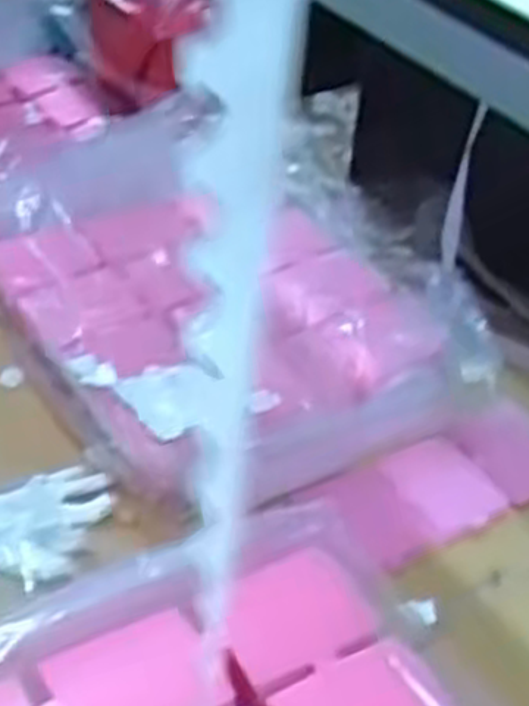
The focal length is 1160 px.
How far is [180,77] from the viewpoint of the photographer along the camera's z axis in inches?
8.40

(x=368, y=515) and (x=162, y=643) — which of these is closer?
(x=162, y=643)

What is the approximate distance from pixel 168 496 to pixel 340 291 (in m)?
0.278

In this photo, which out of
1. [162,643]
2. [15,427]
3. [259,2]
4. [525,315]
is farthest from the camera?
[525,315]

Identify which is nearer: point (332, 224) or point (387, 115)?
point (332, 224)

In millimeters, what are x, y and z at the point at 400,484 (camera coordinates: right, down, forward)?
(105, 102, 907)

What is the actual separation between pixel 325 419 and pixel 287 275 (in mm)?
200

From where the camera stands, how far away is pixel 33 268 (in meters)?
1.017

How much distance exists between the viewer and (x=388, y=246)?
120.8cm

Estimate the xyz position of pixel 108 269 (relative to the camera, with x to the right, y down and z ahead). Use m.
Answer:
(-0.142, -0.075, 1.047)

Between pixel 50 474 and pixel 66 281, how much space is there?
196 mm

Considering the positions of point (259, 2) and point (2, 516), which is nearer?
point (259, 2)

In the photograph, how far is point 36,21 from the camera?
1.405 meters

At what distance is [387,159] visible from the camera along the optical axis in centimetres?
127.8

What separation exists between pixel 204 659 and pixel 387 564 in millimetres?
266

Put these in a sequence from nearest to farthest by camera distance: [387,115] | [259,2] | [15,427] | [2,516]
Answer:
[259,2] < [2,516] < [15,427] < [387,115]

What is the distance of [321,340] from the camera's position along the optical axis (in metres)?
1.010

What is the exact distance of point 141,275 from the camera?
1.025 metres

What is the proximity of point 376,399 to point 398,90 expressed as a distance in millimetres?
524

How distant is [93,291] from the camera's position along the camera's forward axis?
1029 millimetres

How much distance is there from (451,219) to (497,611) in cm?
40.2

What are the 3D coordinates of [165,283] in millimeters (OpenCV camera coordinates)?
(-86, -60, 1005)

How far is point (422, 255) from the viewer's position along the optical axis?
1.173 meters
